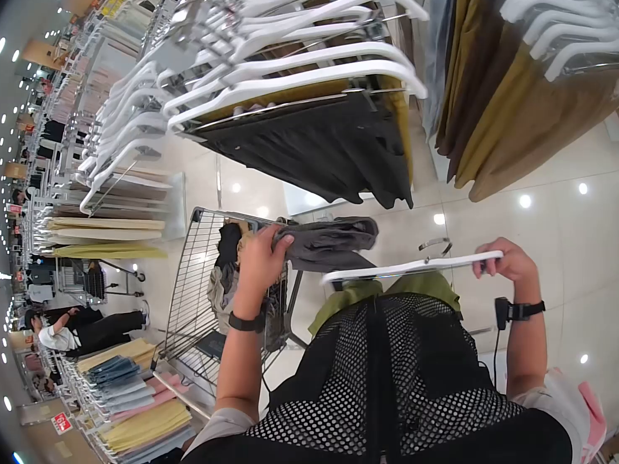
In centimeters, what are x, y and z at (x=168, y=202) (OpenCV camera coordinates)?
(-133.0, -25.8, 214.9)

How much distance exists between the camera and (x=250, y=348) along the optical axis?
1.446ft

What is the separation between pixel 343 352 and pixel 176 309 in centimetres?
96.8

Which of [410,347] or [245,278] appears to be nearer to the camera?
[410,347]

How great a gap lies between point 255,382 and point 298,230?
1.030 feet

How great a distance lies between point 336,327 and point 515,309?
1.222ft

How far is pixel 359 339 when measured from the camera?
1.155 feet

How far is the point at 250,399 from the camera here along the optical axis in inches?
16.48

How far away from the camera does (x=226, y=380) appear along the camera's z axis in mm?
409

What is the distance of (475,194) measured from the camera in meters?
0.854

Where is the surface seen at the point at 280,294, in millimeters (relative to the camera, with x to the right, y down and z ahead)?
(-131, 271, 1103)

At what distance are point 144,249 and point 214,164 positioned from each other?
0.866m

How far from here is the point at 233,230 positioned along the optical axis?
1183 mm

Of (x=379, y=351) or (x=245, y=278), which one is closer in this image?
(x=379, y=351)

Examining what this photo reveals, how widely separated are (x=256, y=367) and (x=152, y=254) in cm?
169.8

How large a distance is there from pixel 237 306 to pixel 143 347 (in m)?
2.149

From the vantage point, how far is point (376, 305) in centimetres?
42.9

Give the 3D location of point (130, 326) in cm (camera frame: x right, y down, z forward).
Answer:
(-203.2, 106.2, 223.8)

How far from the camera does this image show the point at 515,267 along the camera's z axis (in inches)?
14.82

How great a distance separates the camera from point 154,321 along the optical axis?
7.382 feet
